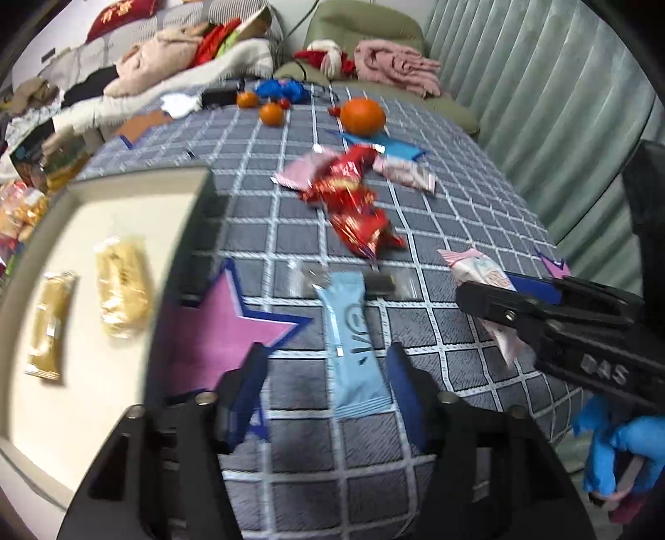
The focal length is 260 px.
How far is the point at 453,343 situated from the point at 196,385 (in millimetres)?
183

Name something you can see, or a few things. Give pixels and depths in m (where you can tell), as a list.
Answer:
- light blue snack packet (353,345): 0.154 m
- cream tray (83,195)
- clear-wrapped dark bar (382,283)

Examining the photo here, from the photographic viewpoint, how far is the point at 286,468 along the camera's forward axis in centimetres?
11.4

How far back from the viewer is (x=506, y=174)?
0.83 meters

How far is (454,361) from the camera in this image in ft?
0.55

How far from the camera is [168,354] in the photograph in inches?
5.15

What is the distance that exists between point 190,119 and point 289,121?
0.17m

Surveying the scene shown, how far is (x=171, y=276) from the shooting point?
0.438 feet

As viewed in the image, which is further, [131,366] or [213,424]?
[131,366]

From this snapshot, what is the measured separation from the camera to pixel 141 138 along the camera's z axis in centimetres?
27.1

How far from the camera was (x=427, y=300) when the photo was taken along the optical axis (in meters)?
0.20

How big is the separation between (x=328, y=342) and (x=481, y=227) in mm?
245

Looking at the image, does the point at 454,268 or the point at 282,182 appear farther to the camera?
the point at 282,182

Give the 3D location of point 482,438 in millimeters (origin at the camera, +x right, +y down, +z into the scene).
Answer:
(49, 49, 58)

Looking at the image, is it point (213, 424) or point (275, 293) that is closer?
point (213, 424)

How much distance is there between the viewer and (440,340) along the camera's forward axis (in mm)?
177

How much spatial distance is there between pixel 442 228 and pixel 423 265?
6.6 cm

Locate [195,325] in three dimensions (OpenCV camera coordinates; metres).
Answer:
(-0.086, 0.027, 0.152)
